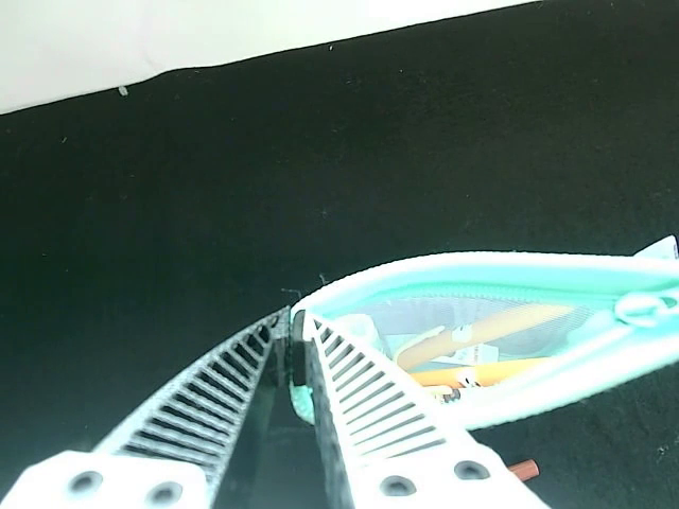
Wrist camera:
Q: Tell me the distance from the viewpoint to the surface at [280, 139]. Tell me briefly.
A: The depth is 27.6 cm.
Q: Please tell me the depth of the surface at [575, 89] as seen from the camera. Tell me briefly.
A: Depth: 26.8 cm.
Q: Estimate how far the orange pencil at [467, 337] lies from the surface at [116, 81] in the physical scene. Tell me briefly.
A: Straight line: 24.5 cm.
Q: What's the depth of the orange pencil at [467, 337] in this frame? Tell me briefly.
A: Approximately 18.5 cm.
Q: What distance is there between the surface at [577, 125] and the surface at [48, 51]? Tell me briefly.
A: Around 30.9 cm, point to point.
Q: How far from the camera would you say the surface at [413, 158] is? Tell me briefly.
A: 27.2 cm or so.
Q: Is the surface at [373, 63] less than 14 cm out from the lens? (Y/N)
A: N
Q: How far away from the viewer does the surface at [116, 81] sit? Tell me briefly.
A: I'd estimate 28.2 cm.
